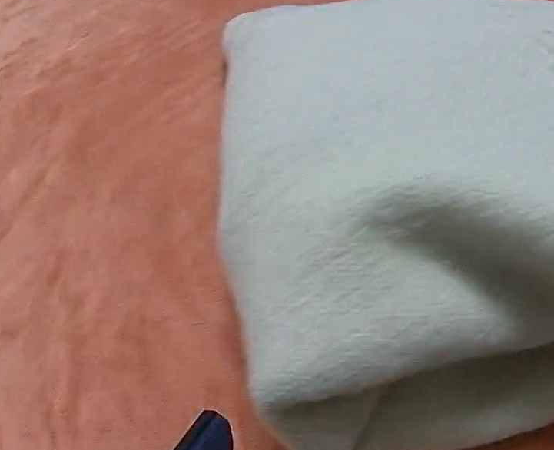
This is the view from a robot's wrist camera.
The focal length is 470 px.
[INFO] pixel (85, 312)/the folded sweater at (479, 209) closer to camera: The folded sweater at (479, 209)
[INFO] pixel (26, 47)/pixel (228, 389) closer to camera: Pixel (228, 389)
[INFO] pixel (222, 398)/pixel (157, 96) closer to camera: Pixel (222, 398)
[INFO] direct distance pixel (212, 403)–the folded sweater at (479, 209): 4.7 inches
